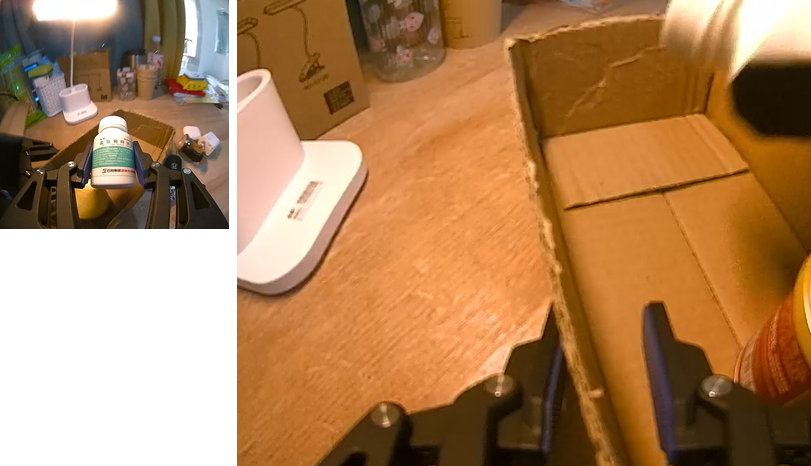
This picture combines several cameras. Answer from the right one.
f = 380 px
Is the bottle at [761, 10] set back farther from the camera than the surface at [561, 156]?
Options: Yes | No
No

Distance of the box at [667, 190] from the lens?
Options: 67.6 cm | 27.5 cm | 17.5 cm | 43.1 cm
17.5 cm

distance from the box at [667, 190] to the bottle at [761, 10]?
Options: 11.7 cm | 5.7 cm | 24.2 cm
11.7 cm

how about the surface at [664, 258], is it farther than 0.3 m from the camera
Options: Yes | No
No

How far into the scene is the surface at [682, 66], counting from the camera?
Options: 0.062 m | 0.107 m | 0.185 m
0.185 m

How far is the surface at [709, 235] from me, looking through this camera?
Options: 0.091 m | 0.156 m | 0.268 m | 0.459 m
0.156 m

